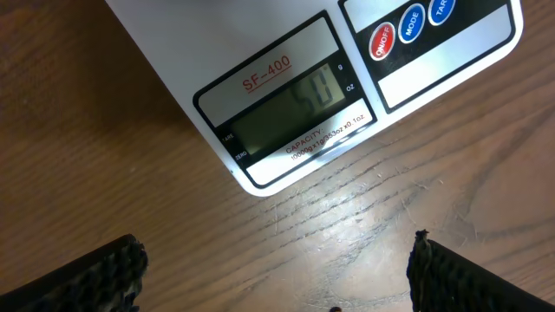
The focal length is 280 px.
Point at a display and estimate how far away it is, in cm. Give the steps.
Location: (278, 120)
Edges: (242, 143), (337, 81)
Span in the image = sqrt((337 - 242)^2 + (143 - 81)^2) = 113 px
Physical span ≈ 5.2 cm
Distance from the camera = focal length * physical span / span in the image = 280 * 5.2 / 113 = 12.9 cm
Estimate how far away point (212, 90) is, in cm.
12.2
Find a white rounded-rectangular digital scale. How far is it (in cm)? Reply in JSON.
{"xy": [293, 74], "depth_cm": 12.4}
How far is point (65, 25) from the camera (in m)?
0.132
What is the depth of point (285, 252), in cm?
17.2
